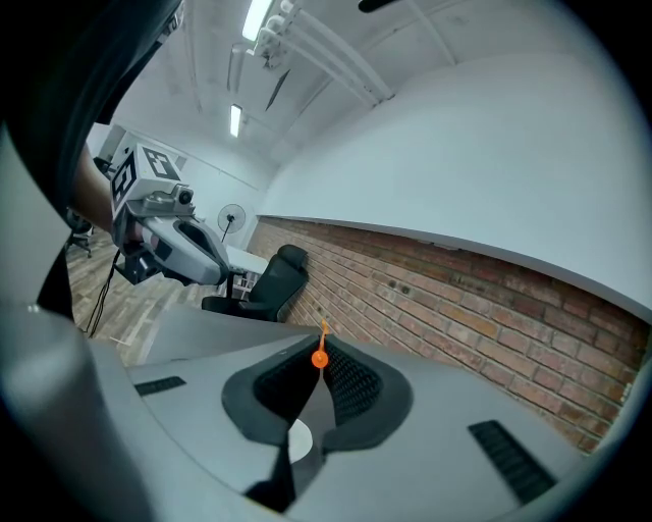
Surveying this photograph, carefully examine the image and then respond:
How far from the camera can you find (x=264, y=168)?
3544 mm

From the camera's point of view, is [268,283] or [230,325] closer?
[230,325]

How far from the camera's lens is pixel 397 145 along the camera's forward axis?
718 mm

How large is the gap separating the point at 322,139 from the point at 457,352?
2552 mm

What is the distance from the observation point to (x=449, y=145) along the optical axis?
1.547 feet

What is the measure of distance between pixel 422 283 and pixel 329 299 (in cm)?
54.9

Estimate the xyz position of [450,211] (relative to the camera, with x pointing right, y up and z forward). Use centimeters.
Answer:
(43.4, 17.5, 43.4)

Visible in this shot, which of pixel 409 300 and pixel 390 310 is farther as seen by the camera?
pixel 390 310

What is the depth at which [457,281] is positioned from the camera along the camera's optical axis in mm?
460

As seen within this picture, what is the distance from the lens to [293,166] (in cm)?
243.0

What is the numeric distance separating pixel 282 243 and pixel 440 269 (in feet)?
5.53

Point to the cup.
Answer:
(296, 439)

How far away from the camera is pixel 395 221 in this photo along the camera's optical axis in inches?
23.72

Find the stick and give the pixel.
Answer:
(321,356)

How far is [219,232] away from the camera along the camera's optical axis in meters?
3.37

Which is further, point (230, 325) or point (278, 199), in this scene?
point (278, 199)

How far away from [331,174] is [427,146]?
0.80 metres

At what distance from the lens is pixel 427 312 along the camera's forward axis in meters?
0.52

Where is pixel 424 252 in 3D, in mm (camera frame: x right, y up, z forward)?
(424, 41, 595)
